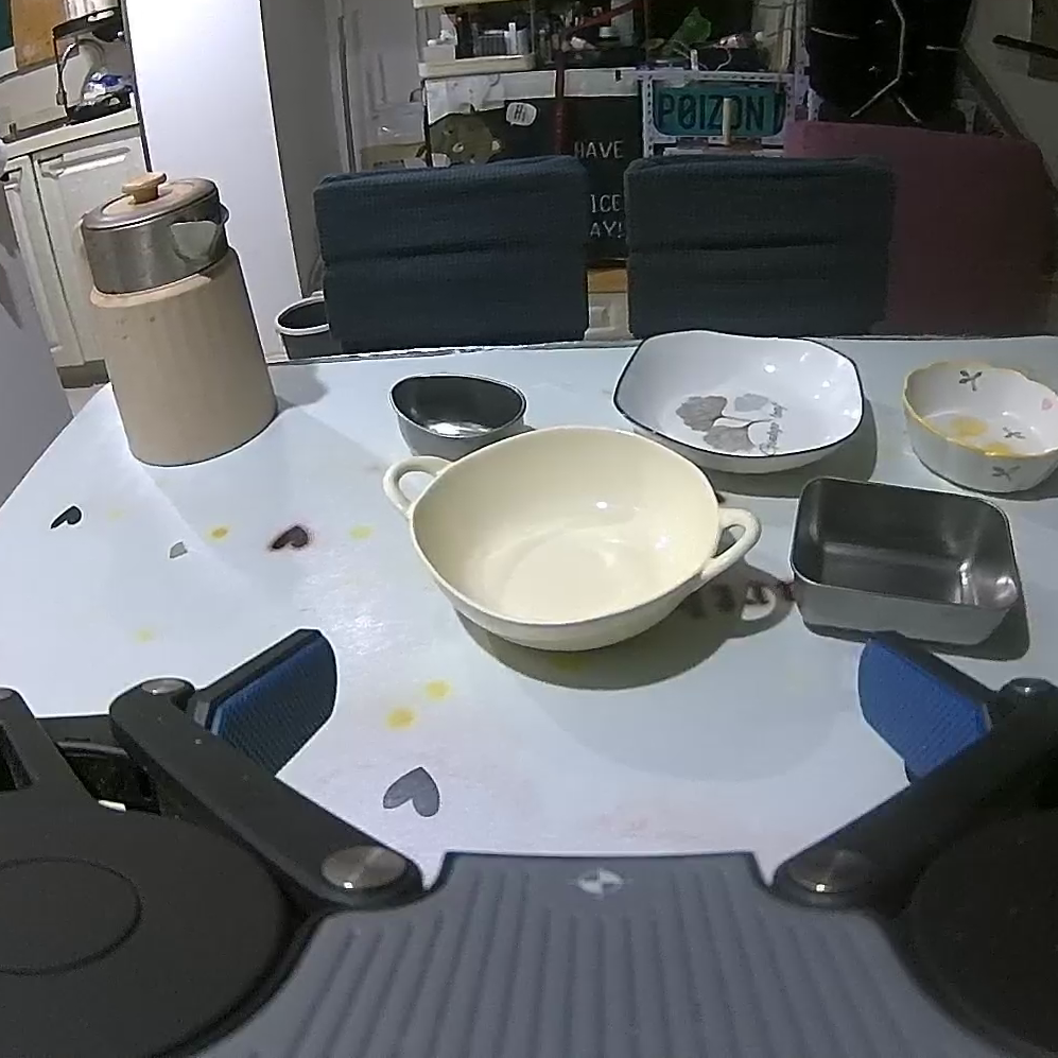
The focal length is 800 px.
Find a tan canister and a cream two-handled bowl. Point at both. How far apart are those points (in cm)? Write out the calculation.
Tan canister: pixel (172, 308), depth ≈ 54.9 cm
Cream two-handled bowl: pixel (567, 538), depth ≈ 52.6 cm
Difference across the image ≈ 35.5 cm
Depth difference = 54.9 - 52.6 = 2.3 cm
Total distance = √(difference across the image² + depth difference²) = √(35.5² + 2.3²) = 35.6 cm
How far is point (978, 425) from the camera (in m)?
0.616
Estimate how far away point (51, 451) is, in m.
0.640
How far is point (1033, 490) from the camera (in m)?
0.552
